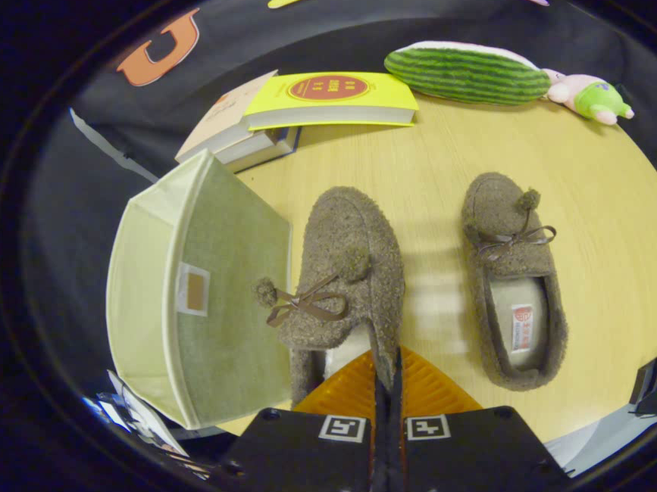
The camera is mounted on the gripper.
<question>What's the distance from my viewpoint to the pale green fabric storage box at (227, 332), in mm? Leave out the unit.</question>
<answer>189</answer>
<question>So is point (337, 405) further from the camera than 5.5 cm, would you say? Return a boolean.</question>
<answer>True</answer>
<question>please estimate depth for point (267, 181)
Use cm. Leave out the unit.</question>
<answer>42.1</answer>
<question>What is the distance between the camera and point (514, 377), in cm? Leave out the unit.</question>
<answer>12.0</answer>
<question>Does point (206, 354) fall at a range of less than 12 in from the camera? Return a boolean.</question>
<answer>True</answer>
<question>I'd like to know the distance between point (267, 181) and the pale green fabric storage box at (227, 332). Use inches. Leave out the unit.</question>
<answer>12.4</answer>
